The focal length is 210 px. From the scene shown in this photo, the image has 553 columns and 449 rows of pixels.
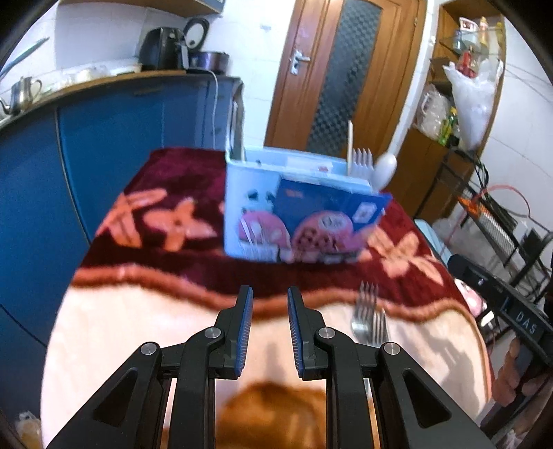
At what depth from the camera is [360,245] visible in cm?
25.0

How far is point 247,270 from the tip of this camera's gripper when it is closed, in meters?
0.102

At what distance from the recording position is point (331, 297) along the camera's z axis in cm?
22.1

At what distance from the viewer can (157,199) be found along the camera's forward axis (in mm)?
291

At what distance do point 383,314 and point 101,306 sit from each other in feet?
0.995

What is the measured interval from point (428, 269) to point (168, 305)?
0.381m

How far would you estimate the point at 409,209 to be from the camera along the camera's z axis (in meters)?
0.943

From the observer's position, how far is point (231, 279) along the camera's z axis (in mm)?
215

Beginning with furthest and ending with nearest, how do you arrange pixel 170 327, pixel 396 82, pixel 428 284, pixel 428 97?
pixel 396 82
pixel 428 97
pixel 428 284
pixel 170 327

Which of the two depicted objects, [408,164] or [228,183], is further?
[408,164]

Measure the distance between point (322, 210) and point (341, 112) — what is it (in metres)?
1.347

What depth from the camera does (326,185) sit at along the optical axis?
0.173 metres

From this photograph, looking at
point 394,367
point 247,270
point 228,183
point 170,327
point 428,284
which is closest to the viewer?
point 394,367

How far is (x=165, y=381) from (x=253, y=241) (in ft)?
0.567

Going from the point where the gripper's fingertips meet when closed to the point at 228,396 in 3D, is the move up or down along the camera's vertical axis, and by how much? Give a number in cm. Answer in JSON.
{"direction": "down", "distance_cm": 9.1}

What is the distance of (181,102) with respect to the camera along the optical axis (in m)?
0.753

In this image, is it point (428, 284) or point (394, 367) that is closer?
point (394, 367)

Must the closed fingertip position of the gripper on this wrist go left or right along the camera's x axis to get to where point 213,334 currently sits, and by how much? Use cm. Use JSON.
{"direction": "left", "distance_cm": 2.3}

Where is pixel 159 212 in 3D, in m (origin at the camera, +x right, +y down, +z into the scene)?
(-0.158, -0.033, 0.270)

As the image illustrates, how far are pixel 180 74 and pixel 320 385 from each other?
101.6cm

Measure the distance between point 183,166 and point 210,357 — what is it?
0.394 meters

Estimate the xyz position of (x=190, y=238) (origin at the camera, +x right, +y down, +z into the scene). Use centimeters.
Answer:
(-10.6, 0.3, 26.4)

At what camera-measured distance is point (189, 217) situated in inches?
10.86

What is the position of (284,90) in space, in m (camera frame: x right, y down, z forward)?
(0.081, -0.958, 1.162)

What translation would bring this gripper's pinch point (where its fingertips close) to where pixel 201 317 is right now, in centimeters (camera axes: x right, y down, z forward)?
(-6.4, 3.9, 4.6)

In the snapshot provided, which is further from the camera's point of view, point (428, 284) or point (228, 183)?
point (428, 284)

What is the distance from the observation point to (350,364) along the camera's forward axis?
59 millimetres
